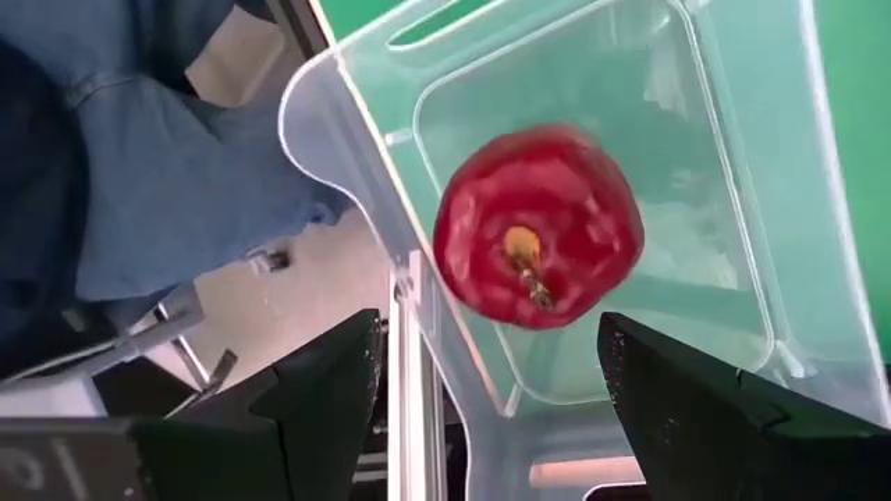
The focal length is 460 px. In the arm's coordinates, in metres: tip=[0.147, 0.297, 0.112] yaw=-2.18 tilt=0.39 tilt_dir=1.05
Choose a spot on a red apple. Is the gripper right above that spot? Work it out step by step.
Red apple: pixel (539, 227)
Going straight down, the gripper lands at: (520, 291)
Error right in the picture ≈ 0.003 m
Error up in the picture ≈ 0.019 m
Picture right, in the arm's axes = (cos(yaw), sin(yaw)) = (cos(-2.18), sin(-2.18)) = (-0.572, -0.820)
Picture up, in the arm's axes = (-sin(yaw), cos(yaw)) = (0.820, -0.572)
Move = error right * picture right + error up * picture up = 0.003 * (-0.572, -0.820) + 0.019 * (0.820, -0.572) = (0.014, -0.013) m
New position = tip + move = (0.147, 0.297) + (0.014, -0.013) = (0.161, 0.284) m
Length of the move = sqrt(0.014^2 + (-0.013)^2) = 0.019 m
Lined up (within 0.02 m)? 0.019 < 0.02, so yes
